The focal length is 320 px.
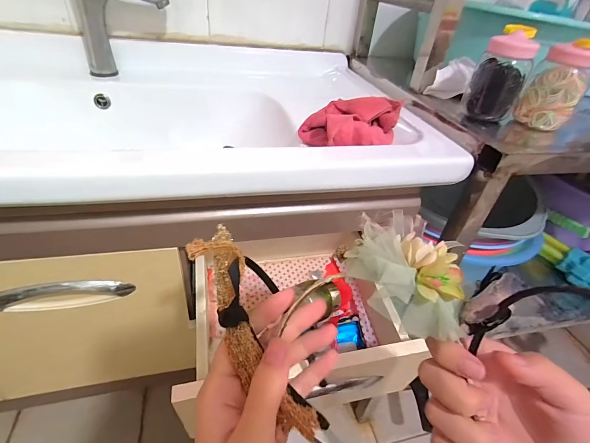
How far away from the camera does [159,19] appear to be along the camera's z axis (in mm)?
611

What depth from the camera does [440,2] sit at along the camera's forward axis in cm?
45.8

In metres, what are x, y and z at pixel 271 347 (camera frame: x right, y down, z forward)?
(-0.014, 0.076, 0.190)

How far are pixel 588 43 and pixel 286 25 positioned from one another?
20.03 inches

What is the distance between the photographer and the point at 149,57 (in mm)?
621

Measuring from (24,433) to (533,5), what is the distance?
1313 millimetres

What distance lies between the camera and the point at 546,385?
7.01 inches

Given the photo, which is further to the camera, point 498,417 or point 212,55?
point 212,55

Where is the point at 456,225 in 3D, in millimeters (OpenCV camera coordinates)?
(228, 6, 445)

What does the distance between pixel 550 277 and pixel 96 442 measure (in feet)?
3.91

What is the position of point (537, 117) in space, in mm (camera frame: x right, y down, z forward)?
(329, -141, 429)

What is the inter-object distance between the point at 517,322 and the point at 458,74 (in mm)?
532

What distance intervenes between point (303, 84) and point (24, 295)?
61.9 centimetres

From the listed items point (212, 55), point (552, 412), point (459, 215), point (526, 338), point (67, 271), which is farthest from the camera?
point (526, 338)

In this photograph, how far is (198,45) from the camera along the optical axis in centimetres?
65.0

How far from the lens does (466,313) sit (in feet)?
0.61

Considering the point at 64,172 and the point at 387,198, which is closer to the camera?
the point at 387,198

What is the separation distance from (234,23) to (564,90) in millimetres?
575

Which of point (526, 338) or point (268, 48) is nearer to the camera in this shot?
point (268, 48)

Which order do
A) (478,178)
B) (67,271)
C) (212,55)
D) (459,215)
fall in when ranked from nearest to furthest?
(478,178)
(459,215)
(67,271)
(212,55)

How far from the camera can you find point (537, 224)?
2.130 ft

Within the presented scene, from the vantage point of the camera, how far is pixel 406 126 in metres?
0.48

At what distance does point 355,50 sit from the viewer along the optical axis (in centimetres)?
70.7
